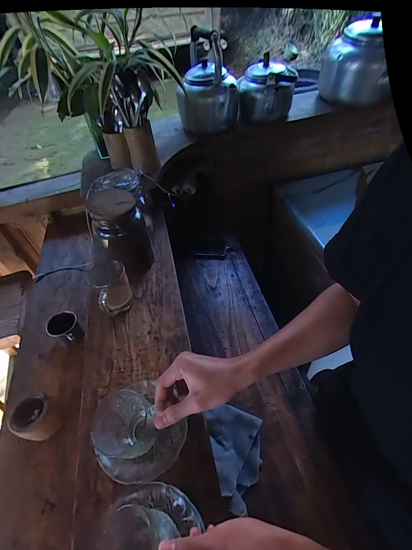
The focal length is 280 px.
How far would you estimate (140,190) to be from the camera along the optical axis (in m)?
0.668

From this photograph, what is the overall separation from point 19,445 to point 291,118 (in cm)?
116.1

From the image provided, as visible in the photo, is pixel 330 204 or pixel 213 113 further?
pixel 330 204

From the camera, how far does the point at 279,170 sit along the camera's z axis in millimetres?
1112

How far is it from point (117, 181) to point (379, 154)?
1143 millimetres

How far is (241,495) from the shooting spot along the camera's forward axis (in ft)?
1.591

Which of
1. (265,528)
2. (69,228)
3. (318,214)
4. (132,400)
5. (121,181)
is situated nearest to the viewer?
(265,528)

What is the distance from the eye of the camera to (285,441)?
1.750ft

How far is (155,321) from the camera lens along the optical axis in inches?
22.22

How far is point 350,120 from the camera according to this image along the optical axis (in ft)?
3.560

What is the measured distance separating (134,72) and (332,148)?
32.80 inches

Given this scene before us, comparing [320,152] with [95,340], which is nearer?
[95,340]

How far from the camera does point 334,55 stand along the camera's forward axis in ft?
2.985

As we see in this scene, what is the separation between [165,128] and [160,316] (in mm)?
678

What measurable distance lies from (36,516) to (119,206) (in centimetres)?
58.6

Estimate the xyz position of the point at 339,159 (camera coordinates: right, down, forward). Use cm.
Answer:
(56.4, -48.9, 119.8)

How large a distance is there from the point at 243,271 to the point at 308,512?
1.772 ft

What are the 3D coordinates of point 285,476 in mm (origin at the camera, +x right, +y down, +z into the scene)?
(143, 360, 507)

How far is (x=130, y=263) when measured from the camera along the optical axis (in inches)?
24.88

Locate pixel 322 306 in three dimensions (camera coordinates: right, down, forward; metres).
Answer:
(0.185, 0.050, 0.452)

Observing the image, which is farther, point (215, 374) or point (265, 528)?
point (215, 374)

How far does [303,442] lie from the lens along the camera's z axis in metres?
0.531

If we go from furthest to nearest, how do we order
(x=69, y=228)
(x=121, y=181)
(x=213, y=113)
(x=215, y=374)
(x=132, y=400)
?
(x=69, y=228), (x=213, y=113), (x=121, y=181), (x=132, y=400), (x=215, y=374)
